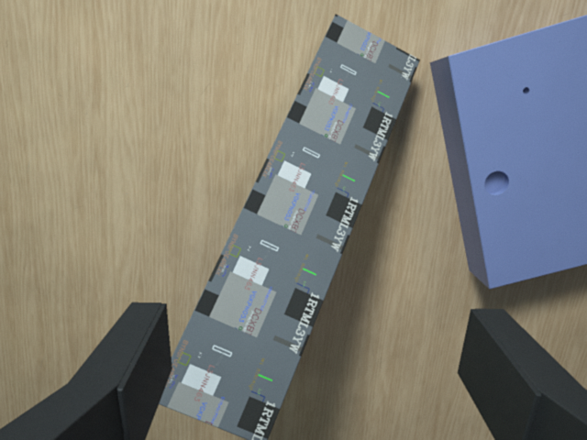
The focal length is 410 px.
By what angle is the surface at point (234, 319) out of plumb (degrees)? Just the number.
63
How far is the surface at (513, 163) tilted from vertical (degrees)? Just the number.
90
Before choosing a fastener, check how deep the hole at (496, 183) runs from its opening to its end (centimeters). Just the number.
0.5
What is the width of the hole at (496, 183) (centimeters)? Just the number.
1.6
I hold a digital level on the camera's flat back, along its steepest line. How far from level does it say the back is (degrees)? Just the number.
15
